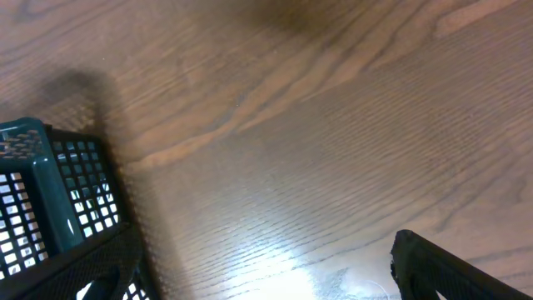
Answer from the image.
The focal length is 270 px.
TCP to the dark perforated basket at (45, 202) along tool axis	19.0 cm.
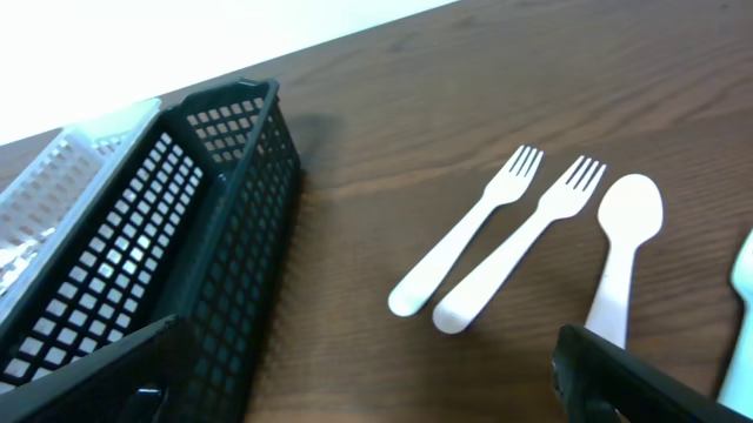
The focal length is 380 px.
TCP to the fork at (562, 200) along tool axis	17.1 cm.
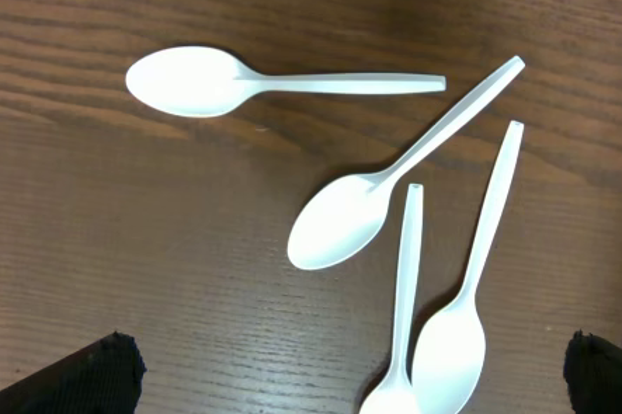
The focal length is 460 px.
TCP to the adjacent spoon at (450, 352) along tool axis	11.4 cm.
